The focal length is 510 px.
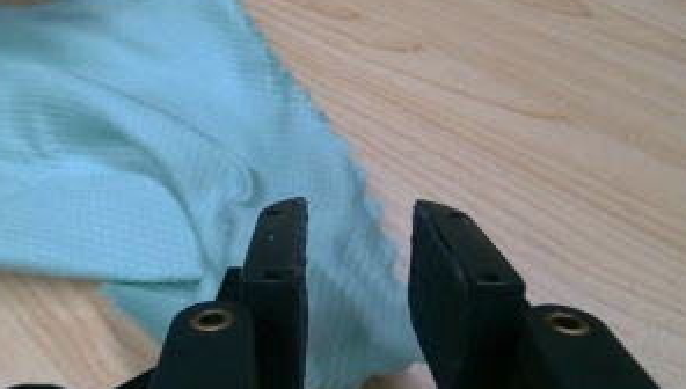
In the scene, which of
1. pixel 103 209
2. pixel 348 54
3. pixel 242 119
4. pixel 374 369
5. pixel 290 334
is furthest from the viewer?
pixel 348 54

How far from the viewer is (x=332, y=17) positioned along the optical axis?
0.23 m

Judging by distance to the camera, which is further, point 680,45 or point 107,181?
point 680,45

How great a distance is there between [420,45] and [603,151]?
0.08 m

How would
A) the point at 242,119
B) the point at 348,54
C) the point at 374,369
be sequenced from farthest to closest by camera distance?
the point at 348,54 → the point at 242,119 → the point at 374,369

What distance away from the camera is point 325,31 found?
22.4cm

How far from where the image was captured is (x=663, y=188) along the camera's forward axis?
17.7 centimetres

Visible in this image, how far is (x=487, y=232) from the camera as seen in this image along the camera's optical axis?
0.549 ft

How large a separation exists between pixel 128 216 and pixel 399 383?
0.319ft

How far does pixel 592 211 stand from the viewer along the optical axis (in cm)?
17.2

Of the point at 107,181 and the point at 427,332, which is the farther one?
the point at 107,181

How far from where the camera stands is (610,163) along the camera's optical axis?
7.22 inches

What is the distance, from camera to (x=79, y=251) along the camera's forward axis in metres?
0.15

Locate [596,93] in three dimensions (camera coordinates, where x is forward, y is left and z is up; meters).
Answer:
(0.202, -0.098, 0.039)

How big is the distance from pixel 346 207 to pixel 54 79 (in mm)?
123

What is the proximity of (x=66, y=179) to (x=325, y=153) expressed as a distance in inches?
3.47

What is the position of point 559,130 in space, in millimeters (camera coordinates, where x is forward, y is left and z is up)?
(192, -80, 23)

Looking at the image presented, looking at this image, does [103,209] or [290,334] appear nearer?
[290,334]

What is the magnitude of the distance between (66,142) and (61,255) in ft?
0.15

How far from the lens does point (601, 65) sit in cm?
21.1

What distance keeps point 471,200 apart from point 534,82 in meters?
0.06

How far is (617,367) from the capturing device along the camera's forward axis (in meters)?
0.06

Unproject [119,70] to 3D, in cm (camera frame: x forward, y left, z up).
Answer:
(20.6, 9.2, 5.1)
